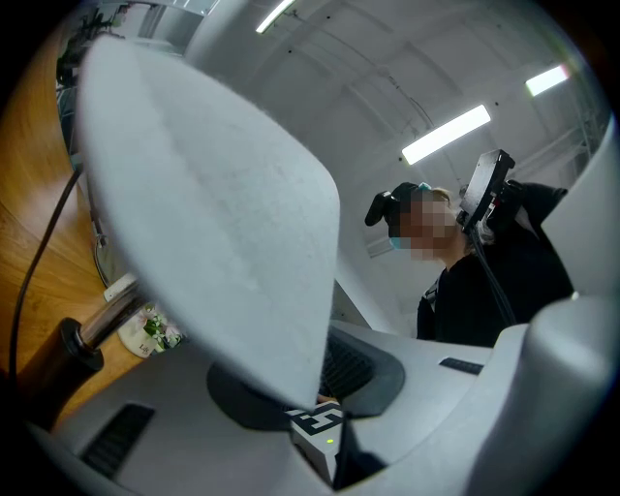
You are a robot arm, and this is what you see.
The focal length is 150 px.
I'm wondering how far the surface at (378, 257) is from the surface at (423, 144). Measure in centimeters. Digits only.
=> 178.7
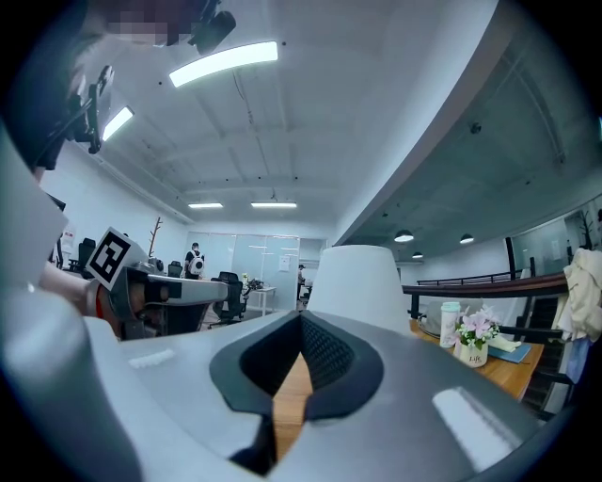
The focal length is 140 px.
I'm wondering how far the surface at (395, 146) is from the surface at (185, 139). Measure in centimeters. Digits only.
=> 389.0
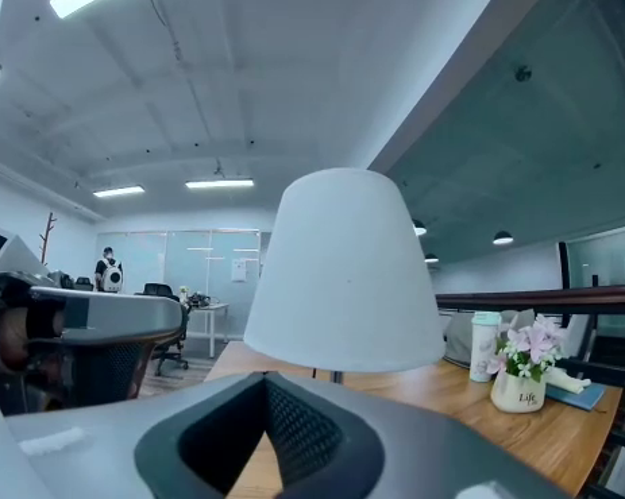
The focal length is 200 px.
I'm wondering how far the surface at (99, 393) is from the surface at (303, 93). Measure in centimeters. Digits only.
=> 320.4
